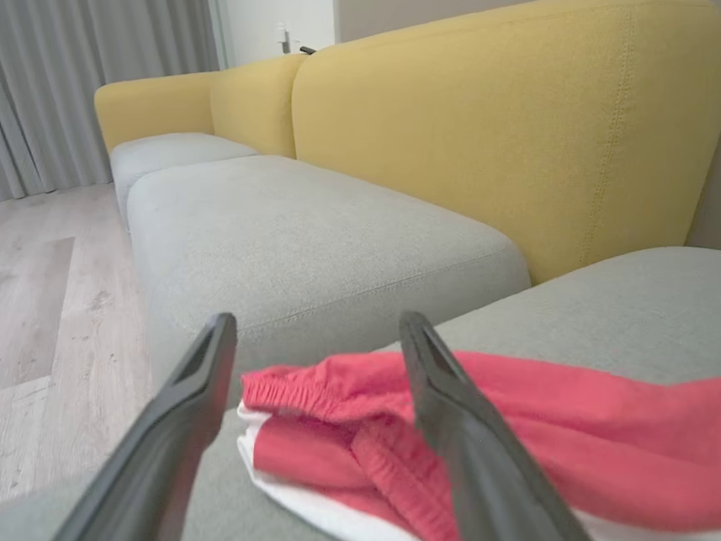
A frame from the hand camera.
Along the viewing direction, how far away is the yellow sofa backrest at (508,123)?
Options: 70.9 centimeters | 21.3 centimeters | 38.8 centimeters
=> 70.9 centimeters
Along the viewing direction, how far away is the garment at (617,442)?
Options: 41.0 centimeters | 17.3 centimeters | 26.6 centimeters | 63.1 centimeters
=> 17.3 centimeters
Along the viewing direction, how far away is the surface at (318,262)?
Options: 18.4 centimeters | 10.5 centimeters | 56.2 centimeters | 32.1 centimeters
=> 56.2 centimeters
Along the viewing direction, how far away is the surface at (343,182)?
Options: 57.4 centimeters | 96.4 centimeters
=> 96.4 centimeters
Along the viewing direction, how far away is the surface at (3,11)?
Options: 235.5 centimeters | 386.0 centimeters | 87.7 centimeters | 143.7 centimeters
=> 235.5 centimeters
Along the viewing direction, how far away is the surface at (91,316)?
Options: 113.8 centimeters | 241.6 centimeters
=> 113.8 centimeters
